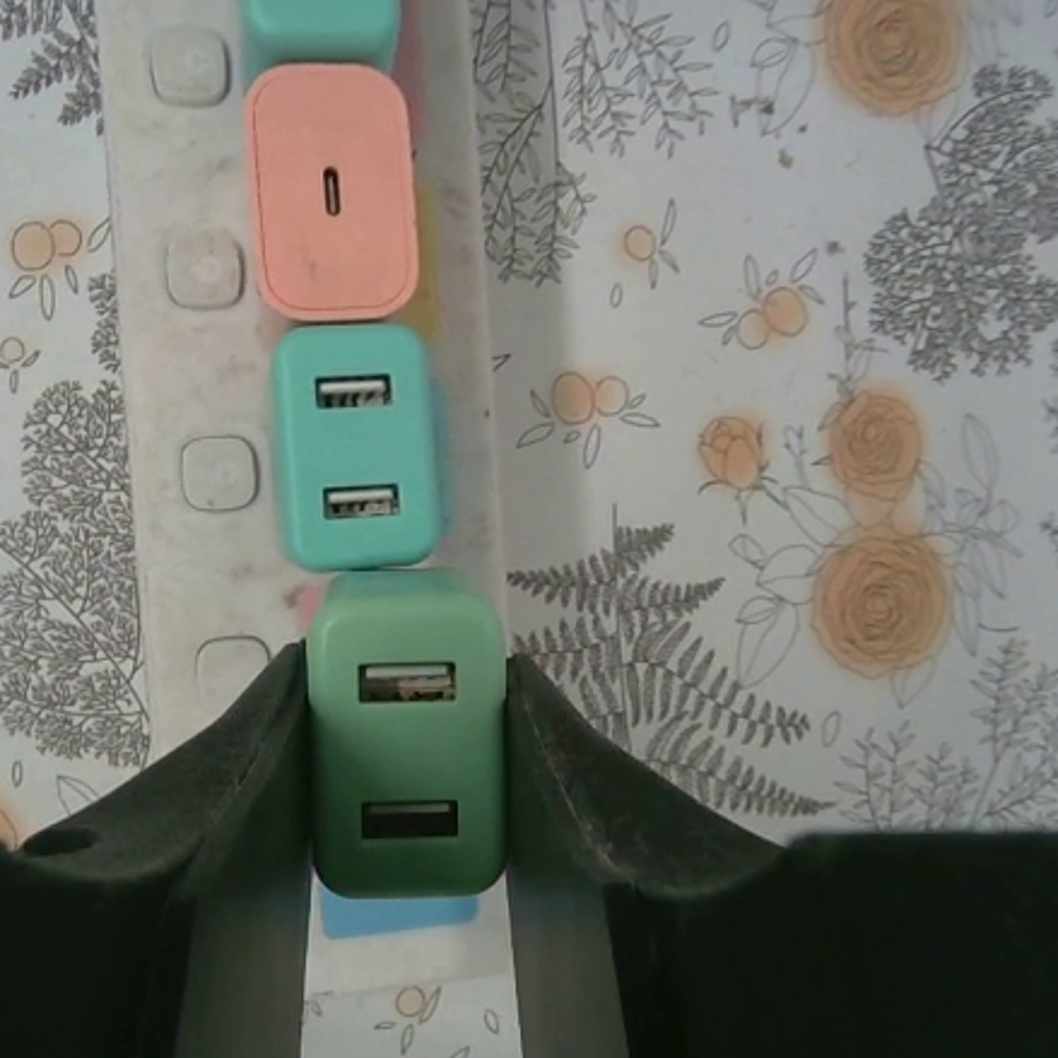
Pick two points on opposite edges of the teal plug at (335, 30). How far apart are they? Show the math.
Physical size ~ 2.5 cm
Edges: (244, 30), (398, 30)
Apparent size = 398 - 244 = 154 px
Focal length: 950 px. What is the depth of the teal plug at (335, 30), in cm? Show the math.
Depth = focal length * physical size / apparent size = 950 * 2.5 / 154 = 15.4 cm
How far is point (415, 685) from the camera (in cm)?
12.4
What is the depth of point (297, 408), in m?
0.153
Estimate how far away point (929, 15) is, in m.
0.247
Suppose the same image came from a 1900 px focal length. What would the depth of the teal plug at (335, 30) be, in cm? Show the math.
Depth = focal length * physical size / apparent size = 1900 * 2.5 / 154 = 30.8 cm
